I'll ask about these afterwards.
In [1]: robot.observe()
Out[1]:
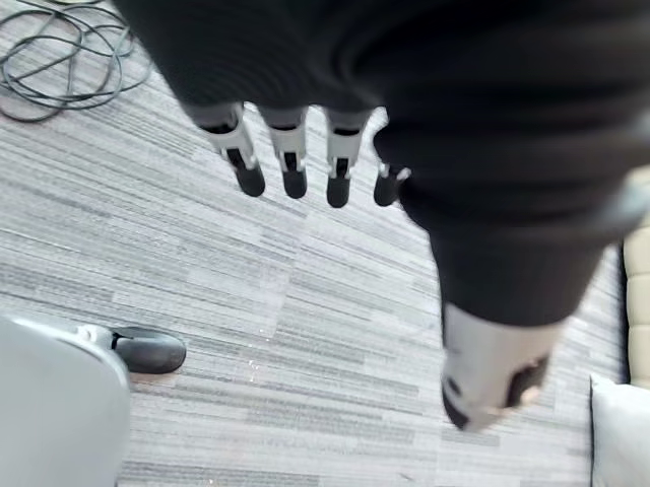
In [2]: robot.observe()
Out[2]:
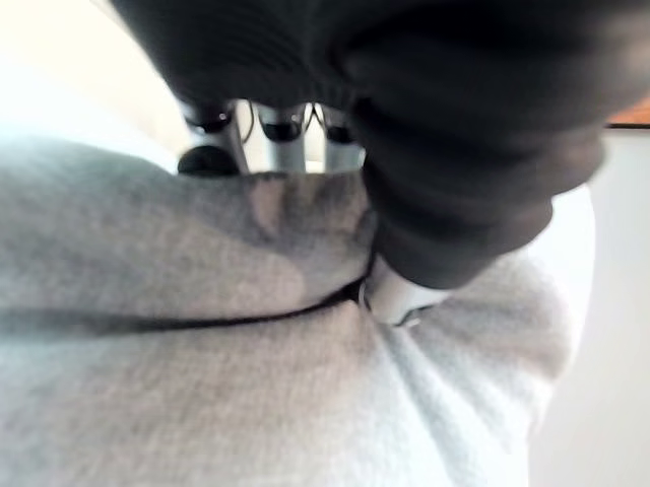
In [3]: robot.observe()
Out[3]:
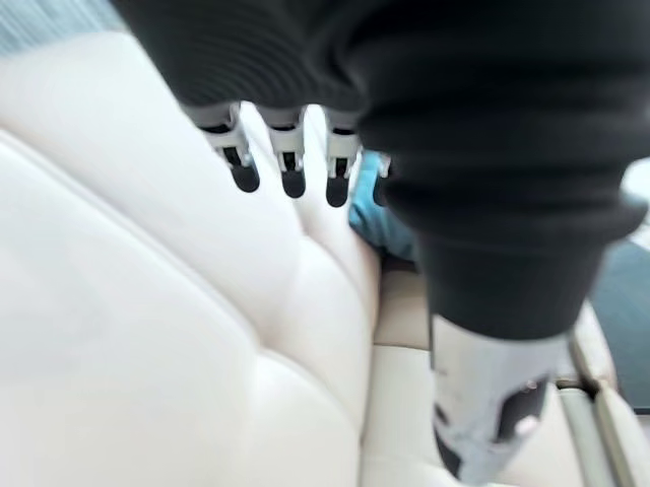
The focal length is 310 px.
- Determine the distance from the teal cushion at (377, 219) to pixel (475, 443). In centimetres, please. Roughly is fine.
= 48
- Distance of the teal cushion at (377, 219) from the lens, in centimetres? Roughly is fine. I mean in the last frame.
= 56
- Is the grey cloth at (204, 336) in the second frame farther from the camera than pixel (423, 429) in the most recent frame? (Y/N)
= N.
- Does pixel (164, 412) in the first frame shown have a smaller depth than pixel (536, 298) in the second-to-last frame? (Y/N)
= N.
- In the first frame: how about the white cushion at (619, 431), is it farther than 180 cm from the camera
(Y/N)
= N.
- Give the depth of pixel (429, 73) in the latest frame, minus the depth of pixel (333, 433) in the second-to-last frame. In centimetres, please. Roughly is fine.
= -4
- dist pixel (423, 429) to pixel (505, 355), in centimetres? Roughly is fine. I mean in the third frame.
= 45
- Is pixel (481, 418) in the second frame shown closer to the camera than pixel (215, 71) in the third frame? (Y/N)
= N.
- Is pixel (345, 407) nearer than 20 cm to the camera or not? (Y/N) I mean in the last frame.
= N.
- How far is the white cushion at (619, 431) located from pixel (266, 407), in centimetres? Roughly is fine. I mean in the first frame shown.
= 112
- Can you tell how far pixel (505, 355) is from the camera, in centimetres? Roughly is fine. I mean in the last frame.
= 7
